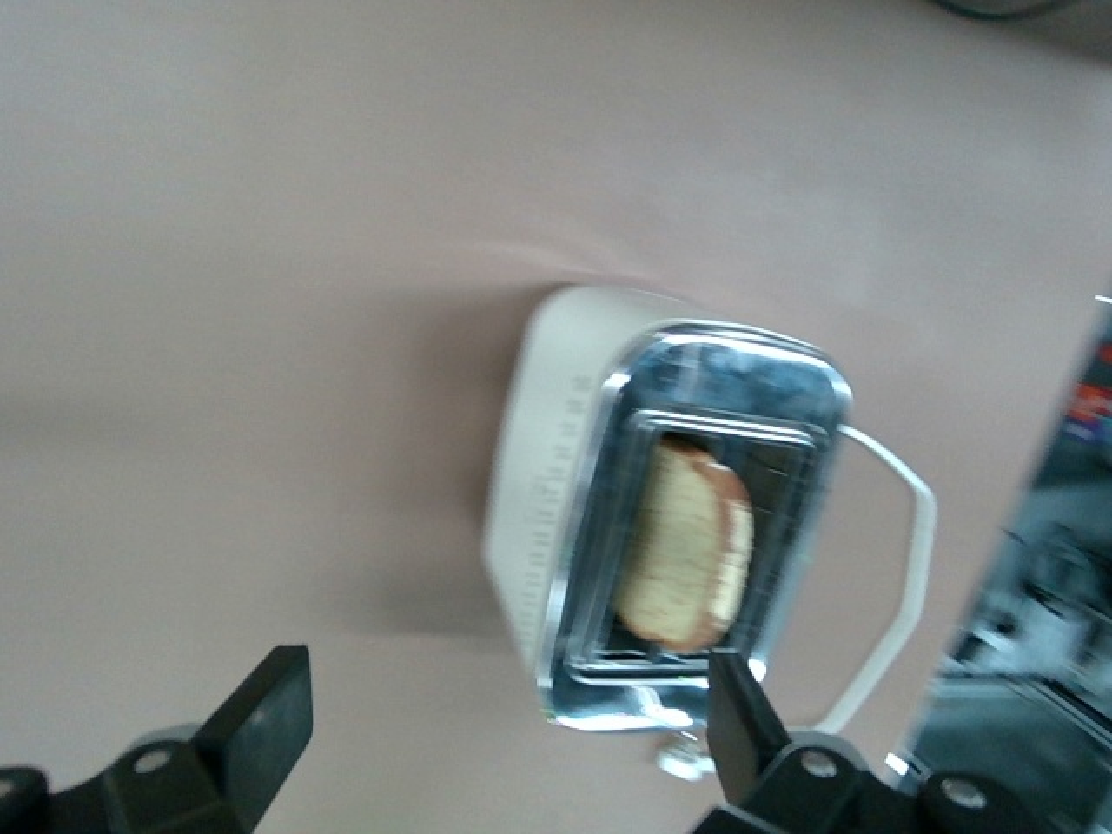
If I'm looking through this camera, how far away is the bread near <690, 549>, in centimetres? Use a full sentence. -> The estimated depth of the bread near <690, 549> from the camera is 34.8 centimetres.
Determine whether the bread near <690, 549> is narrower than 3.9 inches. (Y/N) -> Y
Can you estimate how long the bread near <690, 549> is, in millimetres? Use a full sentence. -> The longest side of the bread near <690, 549> is approximately 111 millimetres.
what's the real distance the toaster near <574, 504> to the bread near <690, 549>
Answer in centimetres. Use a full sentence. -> Going straight from the toaster near <574, 504> to the bread near <690, 549> covers 6.5 centimetres.
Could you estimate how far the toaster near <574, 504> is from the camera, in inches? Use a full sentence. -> The toaster near <574, 504> appears at a camera distance of 13.9 inches.
